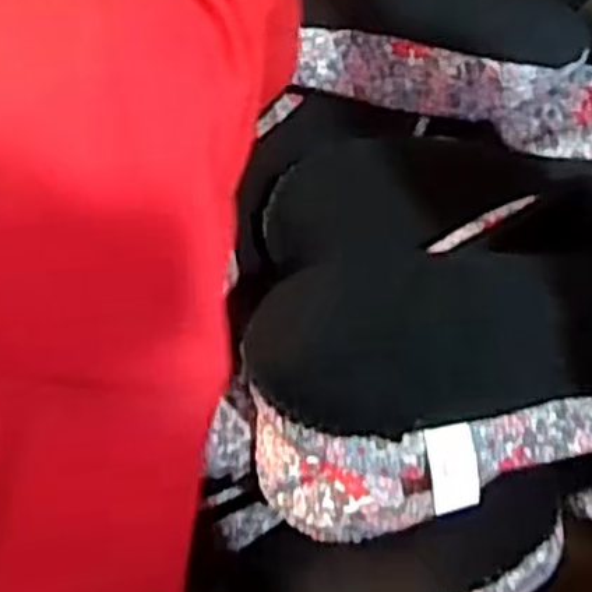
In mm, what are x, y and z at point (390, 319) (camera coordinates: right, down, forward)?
(41, 9, 413)

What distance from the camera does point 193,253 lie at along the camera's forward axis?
297mm

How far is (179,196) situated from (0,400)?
84mm

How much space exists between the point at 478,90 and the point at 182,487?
0.334 m

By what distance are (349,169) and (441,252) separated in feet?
0.235

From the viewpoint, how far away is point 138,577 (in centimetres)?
26.8

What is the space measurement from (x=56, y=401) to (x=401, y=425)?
17.8 cm

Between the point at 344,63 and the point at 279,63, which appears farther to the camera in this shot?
the point at 344,63

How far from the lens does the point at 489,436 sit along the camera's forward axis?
16.19 inches

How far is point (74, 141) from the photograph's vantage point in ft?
0.878

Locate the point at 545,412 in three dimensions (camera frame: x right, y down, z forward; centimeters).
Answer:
(11.0, 5.0, 42.3)

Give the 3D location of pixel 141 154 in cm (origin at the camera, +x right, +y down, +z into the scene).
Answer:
(-4.6, -4.2, 27.8)

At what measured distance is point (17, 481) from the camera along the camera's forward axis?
232 millimetres

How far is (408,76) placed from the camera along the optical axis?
0.539 m

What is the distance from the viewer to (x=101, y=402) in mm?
263

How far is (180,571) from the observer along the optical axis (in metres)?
0.292

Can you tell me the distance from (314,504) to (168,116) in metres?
0.221

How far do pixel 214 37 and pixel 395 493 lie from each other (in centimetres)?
23.6

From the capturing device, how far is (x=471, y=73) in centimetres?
53.3
